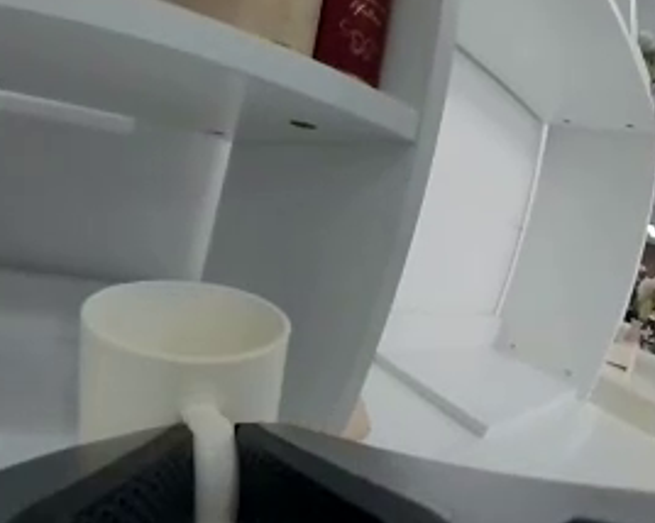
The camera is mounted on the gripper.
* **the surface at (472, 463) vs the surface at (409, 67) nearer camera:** The surface at (409, 67)
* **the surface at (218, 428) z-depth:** 10.5 cm
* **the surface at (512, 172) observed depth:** 74.3 cm
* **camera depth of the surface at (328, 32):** 17.2 cm
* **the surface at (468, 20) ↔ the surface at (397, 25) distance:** 38.9 cm
